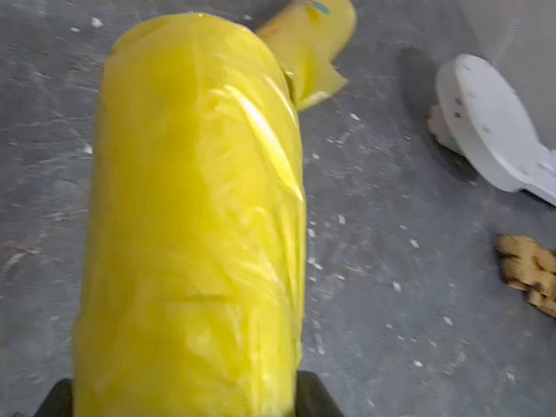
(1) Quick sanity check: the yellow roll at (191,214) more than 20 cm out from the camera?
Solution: no
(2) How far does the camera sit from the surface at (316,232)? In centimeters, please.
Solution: Around 32.2 cm.
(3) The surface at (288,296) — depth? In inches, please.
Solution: 3.6 in, roughly.
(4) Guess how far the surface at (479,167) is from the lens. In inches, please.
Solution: The camera is 18.2 in from the surface at (479,167).
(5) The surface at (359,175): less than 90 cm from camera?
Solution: yes
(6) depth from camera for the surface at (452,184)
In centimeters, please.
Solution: Its depth is about 49.1 cm.
